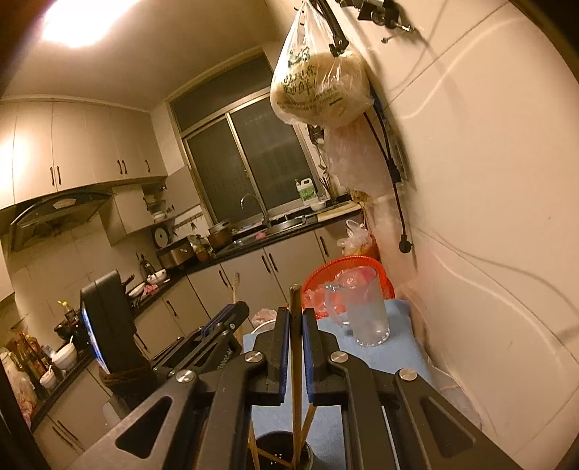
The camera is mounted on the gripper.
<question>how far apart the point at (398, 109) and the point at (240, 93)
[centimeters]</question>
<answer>202.5 centimeters</answer>
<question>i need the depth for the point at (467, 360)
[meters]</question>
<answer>0.307 meters</answer>
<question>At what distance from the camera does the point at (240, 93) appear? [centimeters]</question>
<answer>170.5 centimeters</answer>
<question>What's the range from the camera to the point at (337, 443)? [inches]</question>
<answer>9.3 inches</answer>
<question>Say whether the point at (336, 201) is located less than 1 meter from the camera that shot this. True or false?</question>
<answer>false</answer>
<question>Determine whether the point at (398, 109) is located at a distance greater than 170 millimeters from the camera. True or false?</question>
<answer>true</answer>
